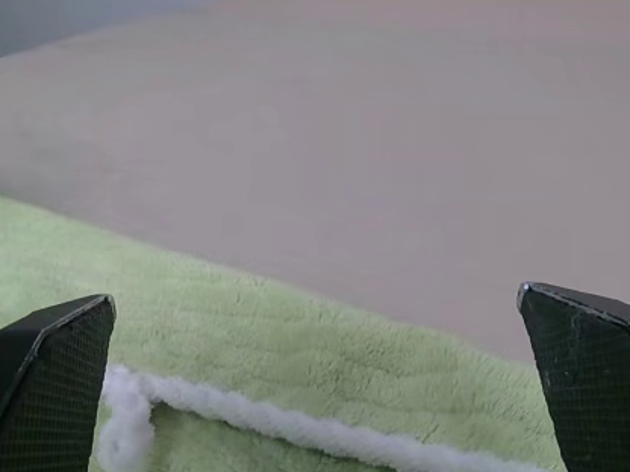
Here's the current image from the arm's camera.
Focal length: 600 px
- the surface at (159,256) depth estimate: 23.7 cm.
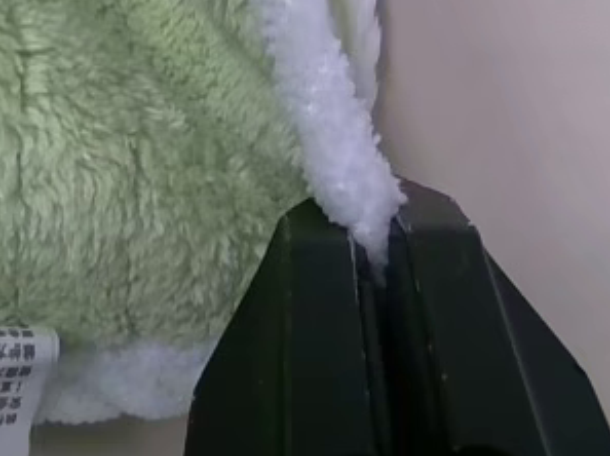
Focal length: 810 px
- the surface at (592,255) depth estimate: 15.1 cm.
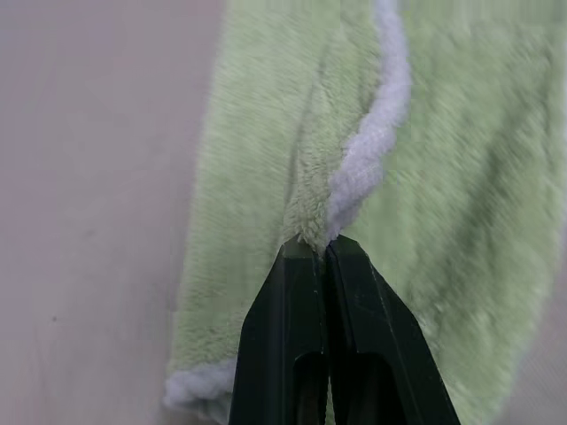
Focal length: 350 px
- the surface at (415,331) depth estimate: 6.3 cm.
